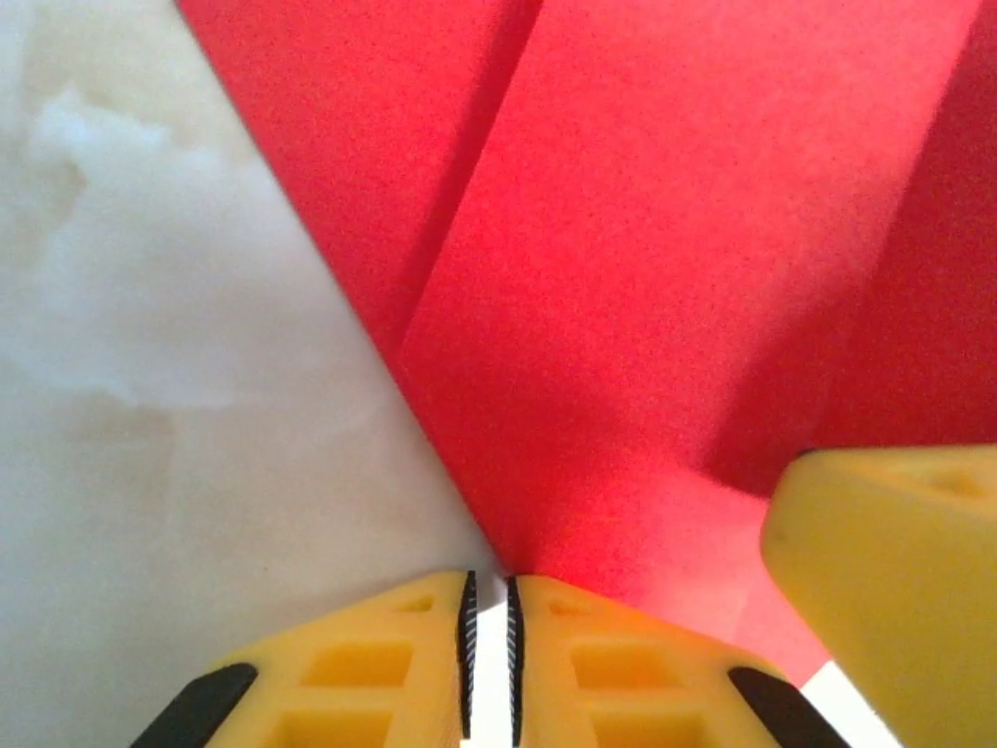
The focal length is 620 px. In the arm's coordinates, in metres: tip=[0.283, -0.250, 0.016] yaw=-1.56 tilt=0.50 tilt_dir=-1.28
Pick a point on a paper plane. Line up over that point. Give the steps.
Paper plane: pixel (655, 312)
Going straight down, the gripper lands at: (484, 591)
Error right in the image ≈ 0.019 m
Error up in the image ≈ 0.044 m
Image right, in the arm's axes = (cos(yaw), sin(yaw)) = (cos(-1.56), sin(-1.56)) = (0.011, -1.000)
Image up, in the arm's axes = (-sin(yaw), cos(yaw)) = (1.000, 0.011)
Move = error right × image right + error up × image up = 0.019 × (0.011, -1.000) + 0.044 × (1.000, 0.011) = (0.044, -0.019) m
Target = tip + move = (0.283, -0.250) + (0.044, -0.019) = (0.327, -0.269) m
Length of the move = √(0.044² + (-0.019)²) = 0.048 m
Lined up before the move (within 0.02 m)? 0.048 ≥ 0.02, so no
